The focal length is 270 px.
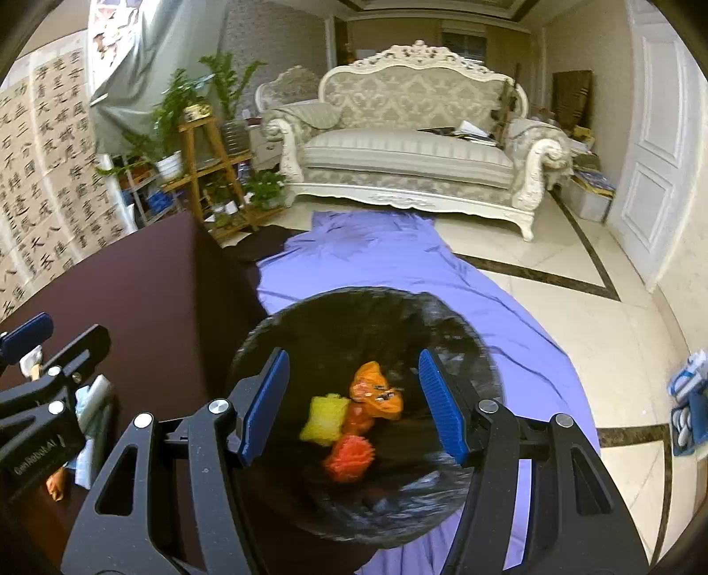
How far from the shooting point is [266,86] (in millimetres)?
2418

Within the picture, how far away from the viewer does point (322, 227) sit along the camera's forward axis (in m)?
1.55

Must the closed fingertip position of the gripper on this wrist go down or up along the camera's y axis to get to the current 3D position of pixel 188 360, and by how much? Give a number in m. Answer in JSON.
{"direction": "down", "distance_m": 0.021}

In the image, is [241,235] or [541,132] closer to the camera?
[541,132]

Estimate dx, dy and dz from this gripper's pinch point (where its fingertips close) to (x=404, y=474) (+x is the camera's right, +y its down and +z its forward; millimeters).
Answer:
(48, 150, 91)

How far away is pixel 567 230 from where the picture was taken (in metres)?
1.50

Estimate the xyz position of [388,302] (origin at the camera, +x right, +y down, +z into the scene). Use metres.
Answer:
(0.039, 0.019, 0.325)

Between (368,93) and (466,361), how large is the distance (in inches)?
82.63

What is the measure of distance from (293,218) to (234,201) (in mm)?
403

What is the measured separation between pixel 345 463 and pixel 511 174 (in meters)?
1.48

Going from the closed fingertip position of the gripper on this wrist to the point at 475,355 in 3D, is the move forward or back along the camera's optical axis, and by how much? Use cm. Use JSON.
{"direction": "forward", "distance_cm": 12.6}

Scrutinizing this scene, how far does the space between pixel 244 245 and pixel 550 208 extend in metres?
2.27

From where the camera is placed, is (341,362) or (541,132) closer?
(341,362)

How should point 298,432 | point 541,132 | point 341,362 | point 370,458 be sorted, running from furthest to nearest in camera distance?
point 541,132
point 341,362
point 298,432
point 370,458

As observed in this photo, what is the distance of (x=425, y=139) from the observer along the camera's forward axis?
1335mm

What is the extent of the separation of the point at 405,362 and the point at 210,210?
60.88 inches

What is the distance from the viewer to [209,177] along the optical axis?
4.324ft

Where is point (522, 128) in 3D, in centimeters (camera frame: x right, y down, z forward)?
(92.8, -87.5, 111.2)

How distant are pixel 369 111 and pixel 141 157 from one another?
63.33 inches

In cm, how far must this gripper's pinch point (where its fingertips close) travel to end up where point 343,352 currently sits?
24.0

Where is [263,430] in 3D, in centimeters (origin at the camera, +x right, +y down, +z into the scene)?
(-2.8, 4.5, 7.3)

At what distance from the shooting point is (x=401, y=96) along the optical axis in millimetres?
1628

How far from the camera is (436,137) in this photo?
4.450 ft

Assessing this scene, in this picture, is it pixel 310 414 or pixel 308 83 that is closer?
pixel 310 414

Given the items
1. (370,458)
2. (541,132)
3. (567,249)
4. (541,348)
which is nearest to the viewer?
(370,458)

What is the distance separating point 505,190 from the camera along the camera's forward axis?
1275 mm

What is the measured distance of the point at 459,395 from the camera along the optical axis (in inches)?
3.16
